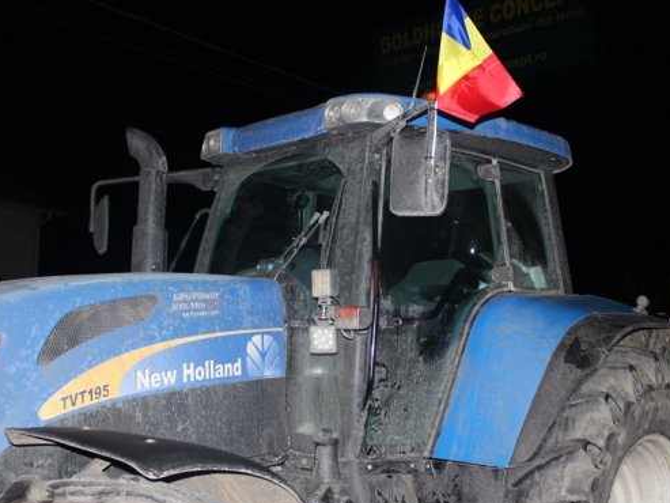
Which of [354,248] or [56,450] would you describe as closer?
[56,450]

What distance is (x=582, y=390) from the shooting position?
12.5 ft

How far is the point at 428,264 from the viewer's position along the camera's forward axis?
399 centimetres

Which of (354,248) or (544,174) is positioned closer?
(354,248)

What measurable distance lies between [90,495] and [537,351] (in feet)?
6.64

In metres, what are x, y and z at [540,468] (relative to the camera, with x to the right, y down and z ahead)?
(0.87, 0.92, 3.57)

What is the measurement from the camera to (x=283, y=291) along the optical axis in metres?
3.76

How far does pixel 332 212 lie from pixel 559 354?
1210mm

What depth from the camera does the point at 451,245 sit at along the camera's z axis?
4.08m

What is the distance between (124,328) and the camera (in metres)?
3.19

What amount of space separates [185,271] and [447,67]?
194cm

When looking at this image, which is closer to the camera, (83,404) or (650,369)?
(83,404)

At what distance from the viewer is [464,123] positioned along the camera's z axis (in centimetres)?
401

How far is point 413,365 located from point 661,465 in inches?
62.1

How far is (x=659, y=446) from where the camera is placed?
4285 mm

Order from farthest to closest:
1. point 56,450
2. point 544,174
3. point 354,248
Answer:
1. point 544,174
2. point 354,248
3. point 56,450

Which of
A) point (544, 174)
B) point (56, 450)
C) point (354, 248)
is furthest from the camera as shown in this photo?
point (544, 174)

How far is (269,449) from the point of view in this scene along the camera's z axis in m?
3.55

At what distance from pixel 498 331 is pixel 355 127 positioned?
44.4 inches

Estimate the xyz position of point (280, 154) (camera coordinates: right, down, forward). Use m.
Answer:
(-0.26, -0.47, 4.15)

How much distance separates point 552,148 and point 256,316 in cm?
192

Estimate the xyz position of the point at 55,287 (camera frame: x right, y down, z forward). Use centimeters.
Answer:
(-101, 13, 314)

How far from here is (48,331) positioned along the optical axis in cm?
304
